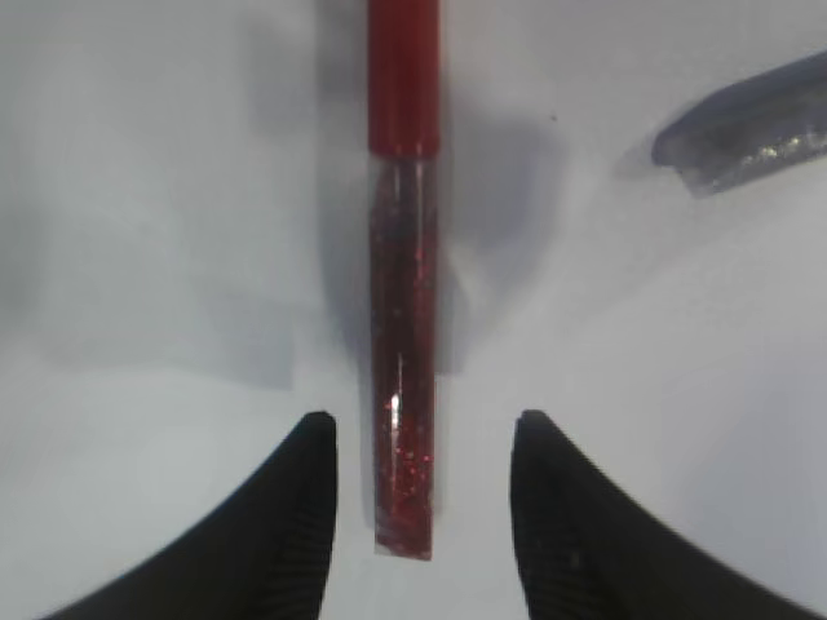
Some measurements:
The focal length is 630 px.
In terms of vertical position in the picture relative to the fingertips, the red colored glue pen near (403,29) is further up.
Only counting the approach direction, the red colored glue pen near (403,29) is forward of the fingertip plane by 2 cm.
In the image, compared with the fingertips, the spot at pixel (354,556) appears lower.
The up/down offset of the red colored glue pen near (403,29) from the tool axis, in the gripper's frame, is 8 cm up.
